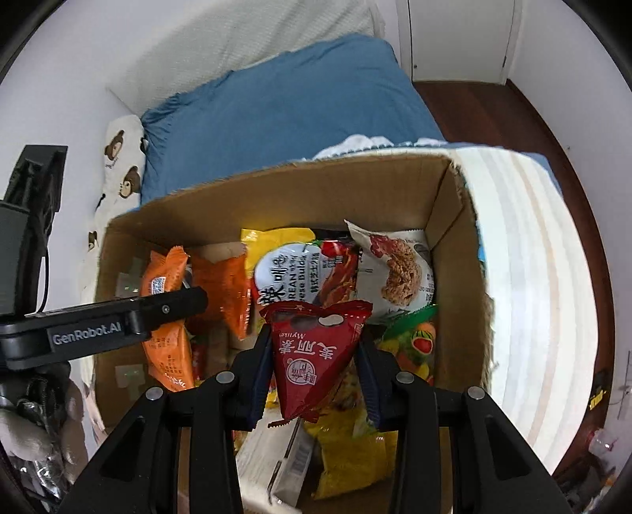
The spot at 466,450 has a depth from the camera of 1.8 inches.
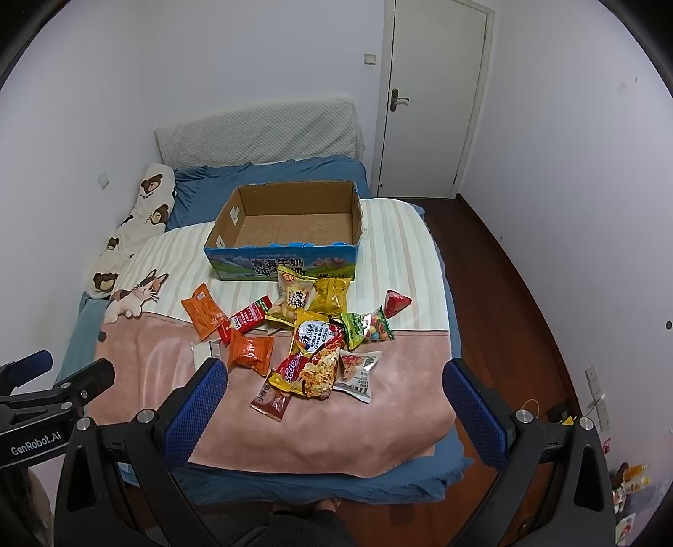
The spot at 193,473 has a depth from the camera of 19.6 inches.
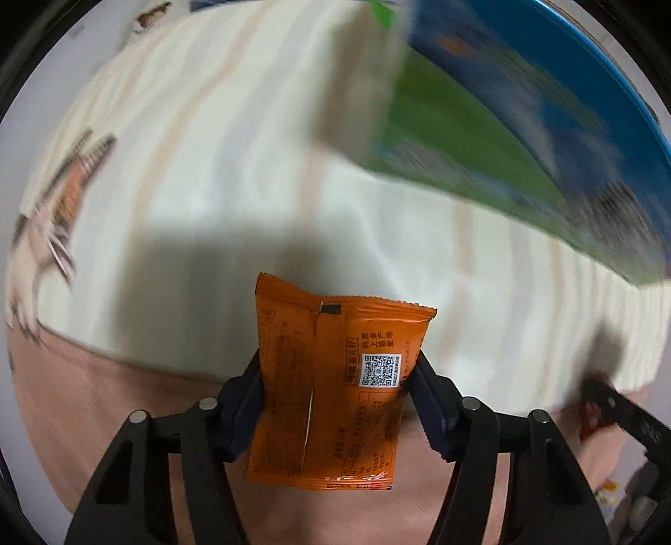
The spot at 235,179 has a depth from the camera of 5.4 inches.
